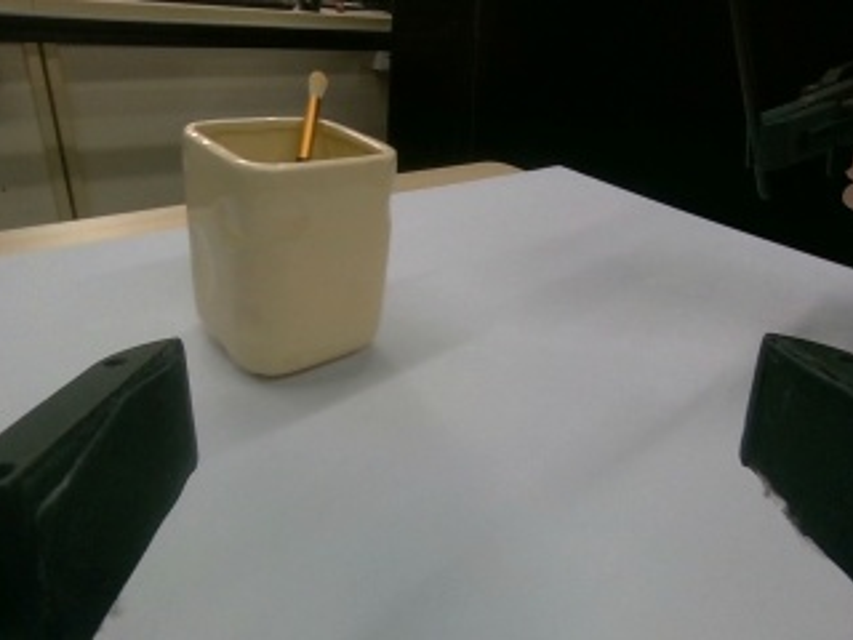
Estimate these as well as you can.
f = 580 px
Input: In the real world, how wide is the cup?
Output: 9.5 cm
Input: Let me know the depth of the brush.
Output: 30.4 cm
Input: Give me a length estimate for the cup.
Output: 13.6 cm
